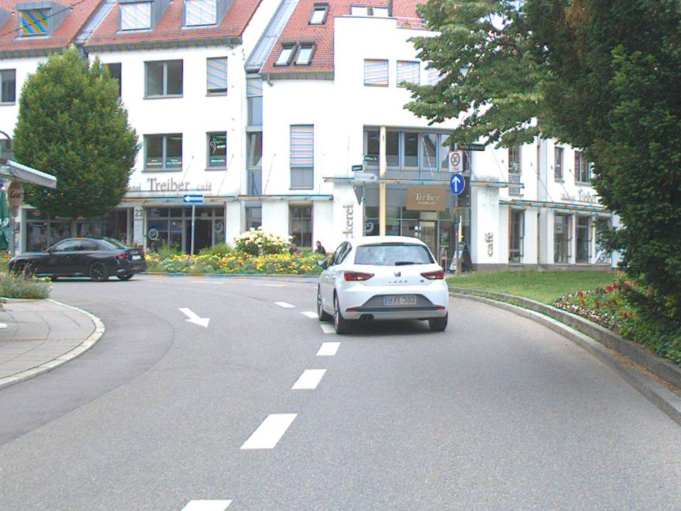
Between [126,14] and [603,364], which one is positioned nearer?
[603,364]

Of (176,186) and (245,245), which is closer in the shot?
(245,245)

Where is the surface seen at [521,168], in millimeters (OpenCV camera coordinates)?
(8694, -4009, 51661)

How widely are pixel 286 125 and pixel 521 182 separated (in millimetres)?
11581

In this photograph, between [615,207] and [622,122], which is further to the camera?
[615,207]

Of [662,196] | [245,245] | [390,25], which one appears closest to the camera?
[662,196]

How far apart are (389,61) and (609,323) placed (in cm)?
3515

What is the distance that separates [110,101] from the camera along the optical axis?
4636 centimetres

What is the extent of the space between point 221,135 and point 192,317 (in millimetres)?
29310

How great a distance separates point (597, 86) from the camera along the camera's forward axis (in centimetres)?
1084

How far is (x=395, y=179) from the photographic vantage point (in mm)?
48717

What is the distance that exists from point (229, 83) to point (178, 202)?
560cm

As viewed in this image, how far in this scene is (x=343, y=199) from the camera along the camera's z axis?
4813 cm

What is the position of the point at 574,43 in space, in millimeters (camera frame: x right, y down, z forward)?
(2614, -2256, 11913)

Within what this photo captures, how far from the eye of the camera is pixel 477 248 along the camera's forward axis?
4951cm

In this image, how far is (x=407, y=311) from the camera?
1598 centimetres

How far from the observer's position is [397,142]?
53.9m

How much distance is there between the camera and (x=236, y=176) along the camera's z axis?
49.8m

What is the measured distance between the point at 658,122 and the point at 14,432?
6.07 m

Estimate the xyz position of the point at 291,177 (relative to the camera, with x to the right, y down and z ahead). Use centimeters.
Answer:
(-216, -330, 4890)

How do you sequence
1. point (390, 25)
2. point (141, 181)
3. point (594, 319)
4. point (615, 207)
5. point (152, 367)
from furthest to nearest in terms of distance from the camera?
point (141, 181)
point (390, 25)
point (594, 319)
point (152, 367)
point (615, 207)

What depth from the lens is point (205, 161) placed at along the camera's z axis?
50446 millimetres

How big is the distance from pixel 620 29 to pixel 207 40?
41226 millimetres
